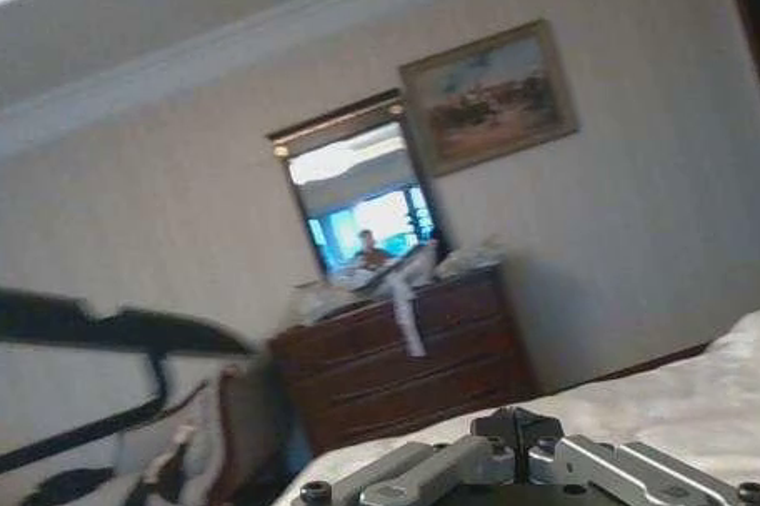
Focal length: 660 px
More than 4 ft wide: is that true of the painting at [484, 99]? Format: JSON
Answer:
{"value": false}
